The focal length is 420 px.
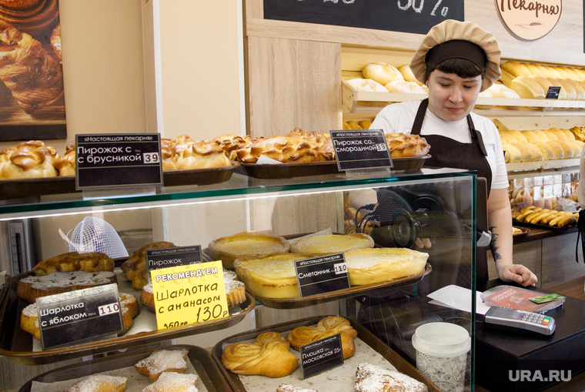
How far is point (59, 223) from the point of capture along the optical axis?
2.81ft

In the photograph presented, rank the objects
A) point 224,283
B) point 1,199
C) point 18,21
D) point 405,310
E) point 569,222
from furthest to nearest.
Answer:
point 569,222 > point 18,21 > point 405,310 > point 224,283 > point 1,199

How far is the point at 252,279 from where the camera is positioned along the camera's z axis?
103 centimetres

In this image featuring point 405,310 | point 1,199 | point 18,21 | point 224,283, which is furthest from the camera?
point 18,21

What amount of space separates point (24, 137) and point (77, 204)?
6.34 feet

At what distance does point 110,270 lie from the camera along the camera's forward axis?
108 centimetres

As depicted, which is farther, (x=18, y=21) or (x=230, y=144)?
(x=18, y=21)

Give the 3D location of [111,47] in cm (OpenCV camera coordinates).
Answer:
(-109, -89, 252)

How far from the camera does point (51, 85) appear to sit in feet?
7.67

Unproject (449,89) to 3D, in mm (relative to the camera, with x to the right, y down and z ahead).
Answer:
(706, -476, 1880)

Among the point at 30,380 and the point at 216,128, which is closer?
the point at 30,380

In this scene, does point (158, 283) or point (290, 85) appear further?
point (290, 85)

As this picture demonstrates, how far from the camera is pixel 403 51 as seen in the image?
9.93ft

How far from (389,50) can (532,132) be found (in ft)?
5.44

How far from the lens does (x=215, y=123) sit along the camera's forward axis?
7.45 ft

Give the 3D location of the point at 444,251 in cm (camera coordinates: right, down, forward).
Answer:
(43, 16, 117)

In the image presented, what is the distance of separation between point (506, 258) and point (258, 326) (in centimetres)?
128

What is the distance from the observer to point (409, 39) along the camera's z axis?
2863mm

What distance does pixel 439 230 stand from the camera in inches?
46.4

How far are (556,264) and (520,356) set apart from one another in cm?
279

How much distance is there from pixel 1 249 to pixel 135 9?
2.02 metres

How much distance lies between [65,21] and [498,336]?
8.63ft

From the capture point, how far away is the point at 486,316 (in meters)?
1.25
